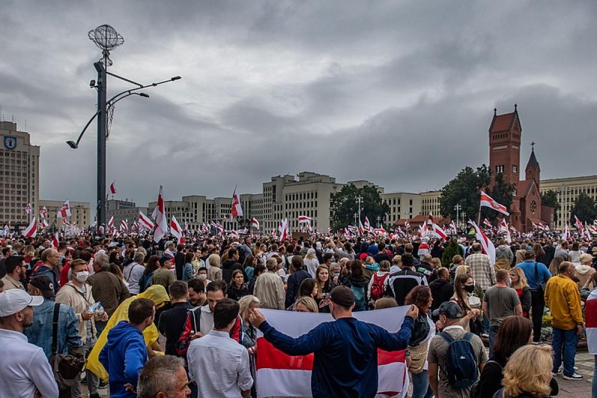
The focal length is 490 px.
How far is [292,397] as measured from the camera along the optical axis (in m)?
4.95

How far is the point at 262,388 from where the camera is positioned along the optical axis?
4.99 m

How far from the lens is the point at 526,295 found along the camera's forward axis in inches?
334

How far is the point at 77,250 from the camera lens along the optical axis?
11.2m

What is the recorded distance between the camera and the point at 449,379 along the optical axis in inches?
178

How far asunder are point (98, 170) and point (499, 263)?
16332 millimetres

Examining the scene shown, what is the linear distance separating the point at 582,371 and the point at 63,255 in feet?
37.8

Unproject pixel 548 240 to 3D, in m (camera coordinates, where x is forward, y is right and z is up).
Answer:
(22.03, 11.20, -1.86)

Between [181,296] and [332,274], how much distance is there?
4.93 metres

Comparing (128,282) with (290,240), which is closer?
(128,282)

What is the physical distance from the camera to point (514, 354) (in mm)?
3475

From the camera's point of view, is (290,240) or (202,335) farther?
(290,240)

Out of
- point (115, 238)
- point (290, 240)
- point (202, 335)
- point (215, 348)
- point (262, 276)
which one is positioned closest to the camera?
point (215, 348)

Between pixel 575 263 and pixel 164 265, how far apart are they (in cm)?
1122

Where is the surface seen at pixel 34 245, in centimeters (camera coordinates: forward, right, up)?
(1705, -912, -160)

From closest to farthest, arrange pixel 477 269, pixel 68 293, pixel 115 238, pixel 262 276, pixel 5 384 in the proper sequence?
1. pixel 5 384
2. pixel 68 293
3. pixel 262 276
4. pixel 477 269
5. pixel 115 238

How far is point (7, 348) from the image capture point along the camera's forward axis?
3.53m

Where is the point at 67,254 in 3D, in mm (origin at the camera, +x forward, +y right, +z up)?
(13070, -6123, -1481)

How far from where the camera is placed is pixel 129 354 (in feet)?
13.3

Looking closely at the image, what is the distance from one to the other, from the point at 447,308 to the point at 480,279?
593cm

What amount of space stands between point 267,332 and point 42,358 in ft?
5.44

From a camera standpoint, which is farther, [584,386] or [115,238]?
[115,238]

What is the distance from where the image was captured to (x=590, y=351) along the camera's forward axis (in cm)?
641
